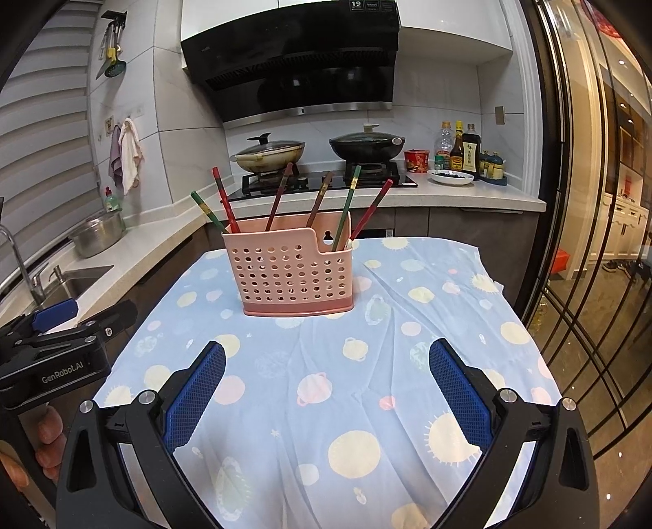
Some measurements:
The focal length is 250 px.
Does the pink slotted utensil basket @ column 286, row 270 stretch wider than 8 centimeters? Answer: yes
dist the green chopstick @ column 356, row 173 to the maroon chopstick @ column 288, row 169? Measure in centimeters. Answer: 10.1 centimeters
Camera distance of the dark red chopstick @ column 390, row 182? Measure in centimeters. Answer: 28.8 centimeters
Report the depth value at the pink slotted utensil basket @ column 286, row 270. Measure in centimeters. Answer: 35.5 centimeters
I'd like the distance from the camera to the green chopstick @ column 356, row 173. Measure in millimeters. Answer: 355 millimeters
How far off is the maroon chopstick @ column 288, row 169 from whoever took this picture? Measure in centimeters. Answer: 34.1 centimeters
